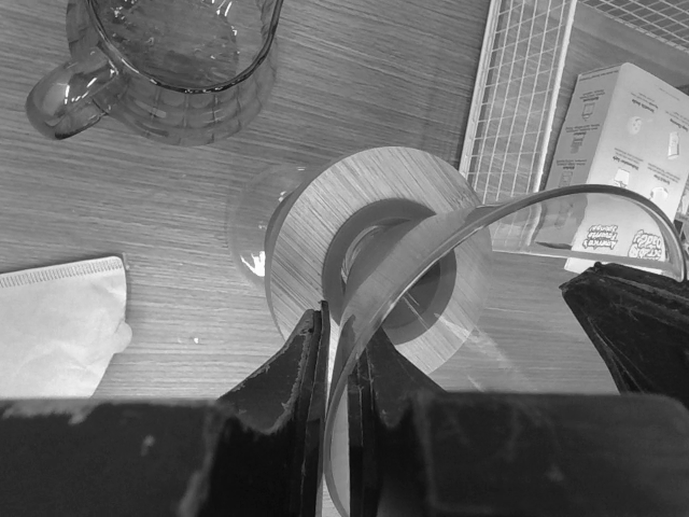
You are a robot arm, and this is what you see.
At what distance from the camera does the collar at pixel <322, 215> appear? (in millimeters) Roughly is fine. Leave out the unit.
184
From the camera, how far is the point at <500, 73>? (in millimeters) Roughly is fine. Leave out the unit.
341
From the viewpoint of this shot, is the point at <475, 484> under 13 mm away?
No.
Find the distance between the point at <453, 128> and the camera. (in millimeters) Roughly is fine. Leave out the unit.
348
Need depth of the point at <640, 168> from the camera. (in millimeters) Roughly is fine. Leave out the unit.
347
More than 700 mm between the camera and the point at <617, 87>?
No.
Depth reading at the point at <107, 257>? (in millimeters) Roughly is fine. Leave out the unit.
274
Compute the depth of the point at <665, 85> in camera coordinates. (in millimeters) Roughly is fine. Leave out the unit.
342
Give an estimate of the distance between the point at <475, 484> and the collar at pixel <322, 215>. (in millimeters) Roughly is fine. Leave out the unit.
158
